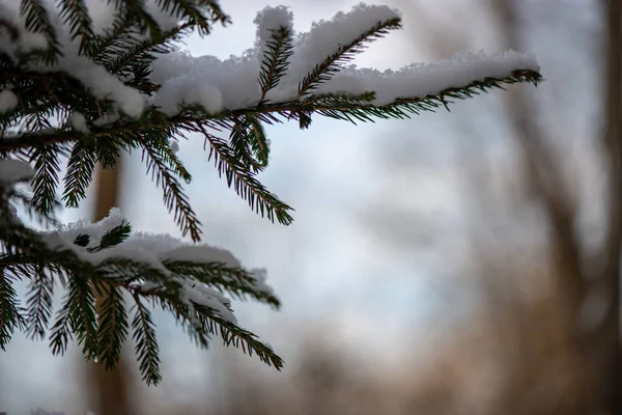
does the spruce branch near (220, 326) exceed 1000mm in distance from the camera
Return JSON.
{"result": false}
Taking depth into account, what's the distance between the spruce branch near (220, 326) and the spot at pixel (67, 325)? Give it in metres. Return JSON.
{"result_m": 0.149}
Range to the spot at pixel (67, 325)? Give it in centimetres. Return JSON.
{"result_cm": 67.2}
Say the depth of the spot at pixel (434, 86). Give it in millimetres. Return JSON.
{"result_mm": 627}
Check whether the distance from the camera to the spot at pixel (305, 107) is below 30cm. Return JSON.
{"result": false}
